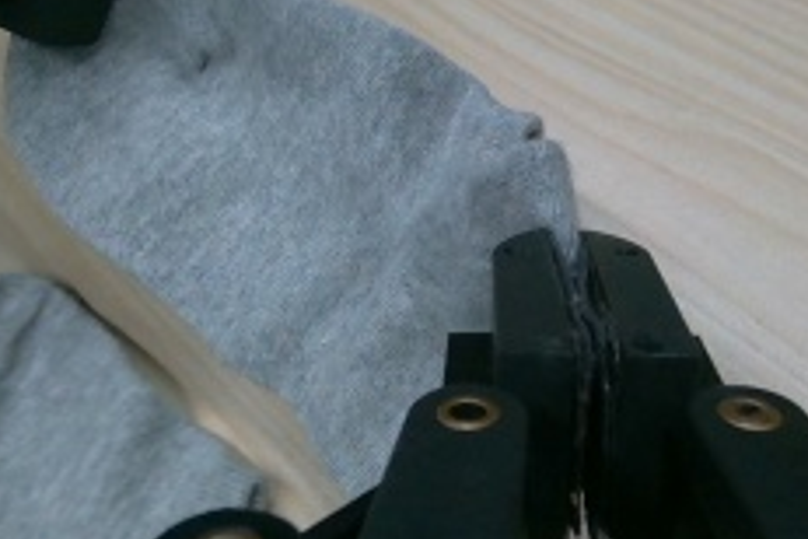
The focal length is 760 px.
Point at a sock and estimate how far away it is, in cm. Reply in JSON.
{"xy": [271, 152], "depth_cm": 16.6}
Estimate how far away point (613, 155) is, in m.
0.201
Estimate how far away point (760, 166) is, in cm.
19.5
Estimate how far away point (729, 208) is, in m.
0.189
